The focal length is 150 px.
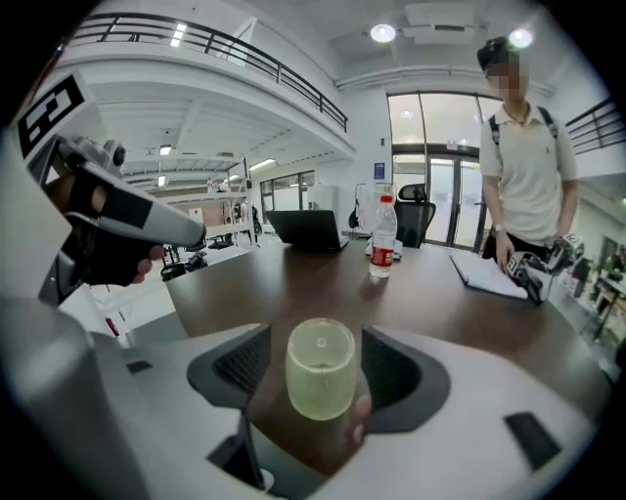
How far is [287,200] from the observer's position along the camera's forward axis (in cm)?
528.3

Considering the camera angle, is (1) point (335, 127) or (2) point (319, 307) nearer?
(2) point (319, 307)

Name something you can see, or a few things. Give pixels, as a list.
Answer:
- cup [320,369]

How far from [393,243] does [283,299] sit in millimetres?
314

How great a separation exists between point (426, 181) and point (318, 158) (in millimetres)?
3056

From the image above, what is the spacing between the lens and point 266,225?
548.7 cm

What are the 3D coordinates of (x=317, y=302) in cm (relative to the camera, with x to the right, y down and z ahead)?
(0.5, 10.5, 30.7)

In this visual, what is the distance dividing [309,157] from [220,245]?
3.607m

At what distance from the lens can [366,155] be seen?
330.9cm

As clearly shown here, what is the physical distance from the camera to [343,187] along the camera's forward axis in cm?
389.2

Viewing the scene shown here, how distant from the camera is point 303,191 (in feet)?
15.824

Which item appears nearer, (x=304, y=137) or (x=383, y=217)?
(x=383, y=217)

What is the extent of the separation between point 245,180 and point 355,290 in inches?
72.32

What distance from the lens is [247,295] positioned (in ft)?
1.087

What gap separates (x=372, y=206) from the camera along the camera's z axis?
3.329m

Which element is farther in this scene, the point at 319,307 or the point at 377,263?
the point at 377,263

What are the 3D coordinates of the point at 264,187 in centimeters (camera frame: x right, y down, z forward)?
(-206.3, -269.2, 558.2)

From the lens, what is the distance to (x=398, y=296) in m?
0.309
